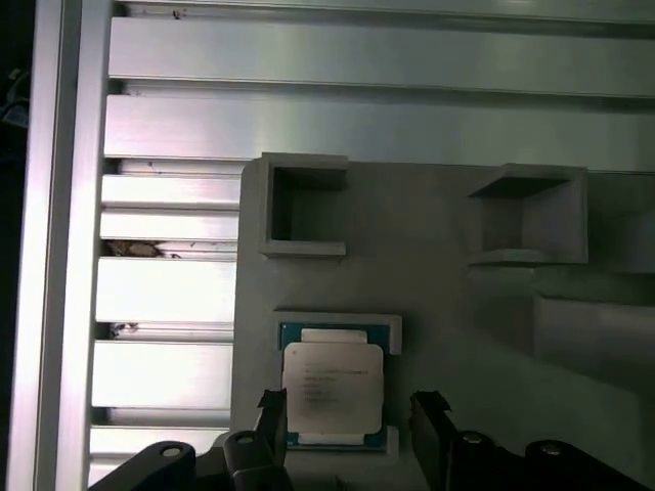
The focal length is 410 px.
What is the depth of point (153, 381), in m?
0.191
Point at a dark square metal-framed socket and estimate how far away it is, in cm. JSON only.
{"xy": [301, 184], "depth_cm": 18.2}
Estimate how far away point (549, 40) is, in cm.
20.6
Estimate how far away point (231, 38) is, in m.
0.201
